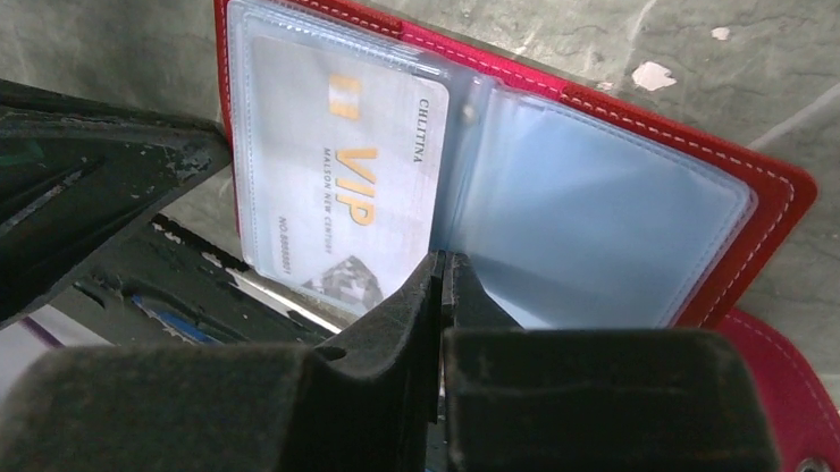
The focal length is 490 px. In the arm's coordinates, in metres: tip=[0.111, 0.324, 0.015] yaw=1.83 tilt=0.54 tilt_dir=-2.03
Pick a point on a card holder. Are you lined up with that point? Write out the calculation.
Card holder: pixel (593, 219)
Going straight down, the gripper lands at: (457, 251)
Gap right in the image ~ 0.041 m
Gap up in the image ~ 0.025 m
Image right, in the arm's axes = (cos(yaw), sin(yaw)) = (cos(1.83), sin(1.83)) = (-0.256, 0.967)
Image up, in the arm's axes = (-sin(yaw), cos(yaw)) = (-0.967, -0.256)
Move = gap right * image right + gap up * image up = 0.041 * (-0.256, 0.967) + 0.025 * (-0.967, -0.256) = (-0.035, 0.033) m
Goal = tip + move = (0.111, 0.324) + (-0.035, 0.033) = (0.076, 0.357) m
Distance to move = sqrt((-0.035)**2 + 0.033**2) = 0.048 m
Lined up (within 0.02 m)? 0.048 >= 0.02, so no
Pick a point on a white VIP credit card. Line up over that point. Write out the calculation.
White VIP credit card: pixel (345, 125)
Going straight down, the gripper lands at: (457, 251)
Gap right in the image ~ -0.027 m
Gap up in the image ~ 0.041 m
Image right, in the arm's axes = (cos(yaw), sin(yaw)) = (cos(1.83), sin(1.83)) = (-0.256, 0.967)
Image up, in the arm's axes = (-sin(yaw), cos(yaw)) = (-0.967, -0.256)
Move = gap right * image right + gap up * image up = -0.027 * (-0.256, 0.967) + 0.041 * (-0.967, -0.256) = (-0.033, -0.037) m
Goal = tip + move = (0.111, 0.324) + (-0.033, -0.037) = (0.078, 0.287) m
Distance to move = sqrt((-0.033)**2 + (-0.037)**2) = 0.050 m
Lined up before the move (within 0.02 m)? 0.050 >= 0.02, so no
